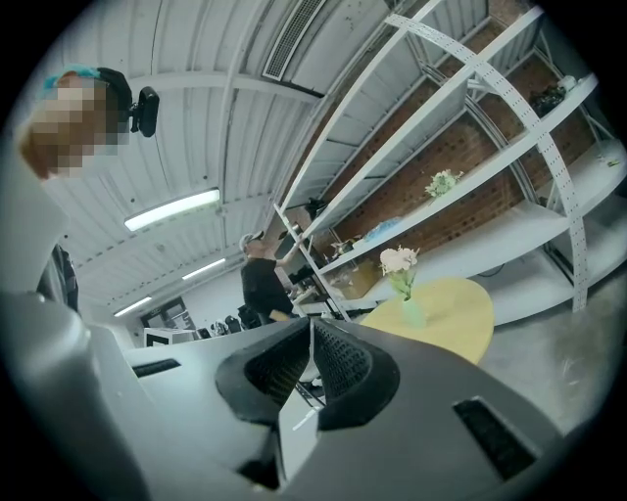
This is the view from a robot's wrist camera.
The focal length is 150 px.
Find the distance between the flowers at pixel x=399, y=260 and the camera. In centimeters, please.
42.0
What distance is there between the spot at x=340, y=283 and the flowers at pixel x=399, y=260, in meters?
1.003
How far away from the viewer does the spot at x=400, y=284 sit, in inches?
17.0
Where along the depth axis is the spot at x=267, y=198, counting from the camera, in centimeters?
289.5
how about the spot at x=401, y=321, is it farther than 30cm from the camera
yep
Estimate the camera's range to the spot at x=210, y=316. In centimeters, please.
417.7
